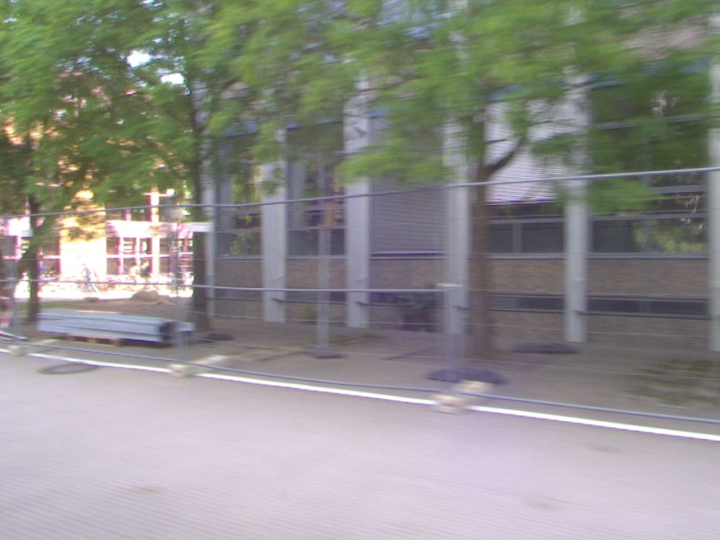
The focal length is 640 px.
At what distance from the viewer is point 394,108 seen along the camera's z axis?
579cm

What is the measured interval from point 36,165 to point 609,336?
11935 millimetres

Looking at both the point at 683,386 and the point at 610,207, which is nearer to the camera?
the point at 610,207

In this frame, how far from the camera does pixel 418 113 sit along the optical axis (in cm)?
700

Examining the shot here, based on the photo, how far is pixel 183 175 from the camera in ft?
33.5

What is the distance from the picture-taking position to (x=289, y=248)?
58.4ft

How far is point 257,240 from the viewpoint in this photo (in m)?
18.6

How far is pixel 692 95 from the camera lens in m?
5.63

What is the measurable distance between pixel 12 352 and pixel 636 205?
8760 mm

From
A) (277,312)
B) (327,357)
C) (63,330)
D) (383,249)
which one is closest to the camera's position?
(327,357)

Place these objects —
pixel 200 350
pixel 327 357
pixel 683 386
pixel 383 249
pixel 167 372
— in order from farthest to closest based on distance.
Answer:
pixel 383 249, pixel 200 350, pixel 327 357, pixel 167 372, pixel 683 386

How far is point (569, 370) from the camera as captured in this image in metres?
7.92

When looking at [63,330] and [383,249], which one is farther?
[383,249]

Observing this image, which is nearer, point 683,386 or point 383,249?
point 683,386

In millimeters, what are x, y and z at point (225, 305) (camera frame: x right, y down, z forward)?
(-3953, 1005, 19035)

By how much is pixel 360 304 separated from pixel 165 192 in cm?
764

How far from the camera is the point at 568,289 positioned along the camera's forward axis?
1300cm

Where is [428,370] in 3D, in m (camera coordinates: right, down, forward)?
(0.84, 1.18, 7.83)

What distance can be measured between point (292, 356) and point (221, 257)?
424 inches

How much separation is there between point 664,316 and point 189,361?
9.23 meters

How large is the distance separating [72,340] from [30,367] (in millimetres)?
2059

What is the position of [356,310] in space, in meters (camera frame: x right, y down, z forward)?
(-0.08, 0.99, 16.11)

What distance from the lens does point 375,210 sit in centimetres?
1623
